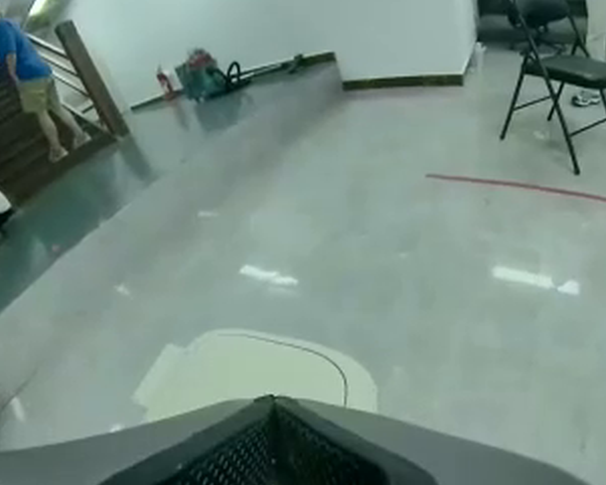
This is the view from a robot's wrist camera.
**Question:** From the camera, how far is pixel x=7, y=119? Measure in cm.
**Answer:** 243.7 cm from the camera.

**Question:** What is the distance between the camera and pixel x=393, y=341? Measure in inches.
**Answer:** Pixel x=393, y=341 sits about 29.6 in away.

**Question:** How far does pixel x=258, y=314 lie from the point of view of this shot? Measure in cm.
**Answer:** Depth: 92.8 cm.

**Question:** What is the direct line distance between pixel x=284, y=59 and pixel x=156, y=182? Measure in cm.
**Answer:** Straight line: 205.6 cm.

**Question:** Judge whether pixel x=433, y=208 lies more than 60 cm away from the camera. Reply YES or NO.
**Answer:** YES.

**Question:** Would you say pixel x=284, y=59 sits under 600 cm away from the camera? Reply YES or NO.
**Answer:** YES.

